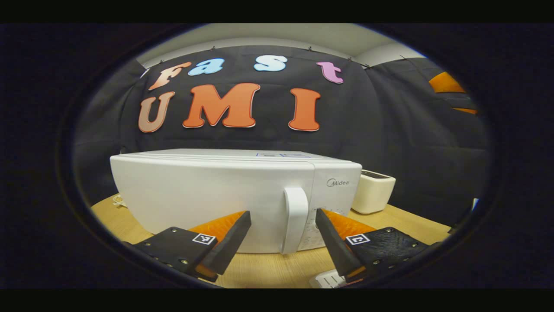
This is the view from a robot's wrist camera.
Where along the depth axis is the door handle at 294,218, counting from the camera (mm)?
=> 131 millimetres
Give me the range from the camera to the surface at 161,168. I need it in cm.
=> 12.3 centimetres
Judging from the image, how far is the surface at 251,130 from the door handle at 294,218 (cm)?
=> 59.2 centimetres
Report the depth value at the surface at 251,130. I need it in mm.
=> 658 millimetres
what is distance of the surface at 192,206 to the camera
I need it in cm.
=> 13.7 centimetres
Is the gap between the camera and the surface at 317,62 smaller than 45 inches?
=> yep
